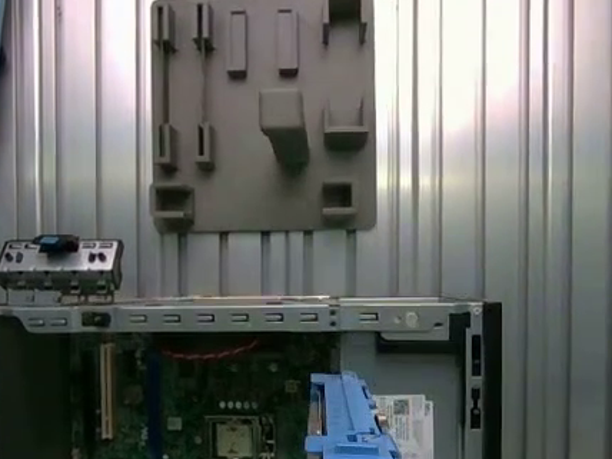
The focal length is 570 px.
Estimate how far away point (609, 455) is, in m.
0.52
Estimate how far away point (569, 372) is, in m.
0.52
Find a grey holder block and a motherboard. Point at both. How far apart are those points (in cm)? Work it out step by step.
Grey holder block: at (283, 170), depth ≈ 52.0 cm
Motherboard: at (190, 421), depth ≈ 51.8 cm
Offset in the image plane ≈ 24.5 cm
Depth offset = 52.0 − 51.8 = 0.2 cm
Distance = √(offset in the image plane² + depth offset²) = √(24.5² + 0.2²) = 24.5 cm
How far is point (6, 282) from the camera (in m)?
0.41
